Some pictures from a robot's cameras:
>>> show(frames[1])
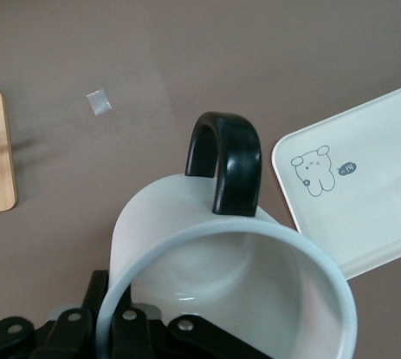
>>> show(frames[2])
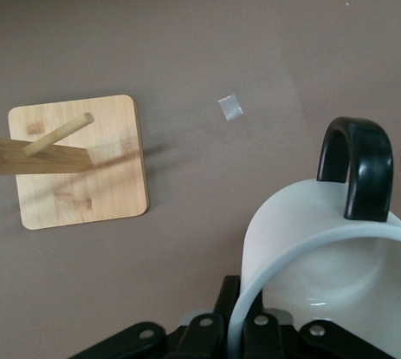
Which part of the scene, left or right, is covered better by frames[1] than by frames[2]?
right
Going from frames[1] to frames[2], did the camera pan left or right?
left
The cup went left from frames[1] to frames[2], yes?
no
